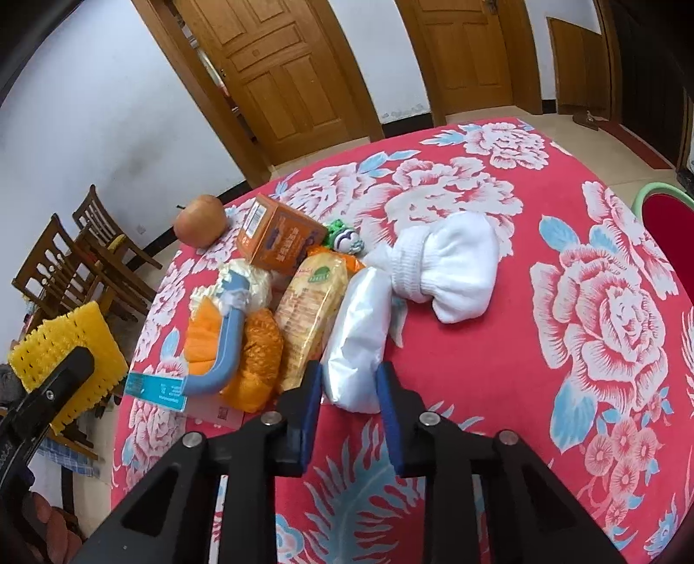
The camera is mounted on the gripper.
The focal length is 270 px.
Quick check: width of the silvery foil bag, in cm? 2.7 cm
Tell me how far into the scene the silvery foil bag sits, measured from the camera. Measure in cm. 11.9 cm
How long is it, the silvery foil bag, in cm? 7.1 cm
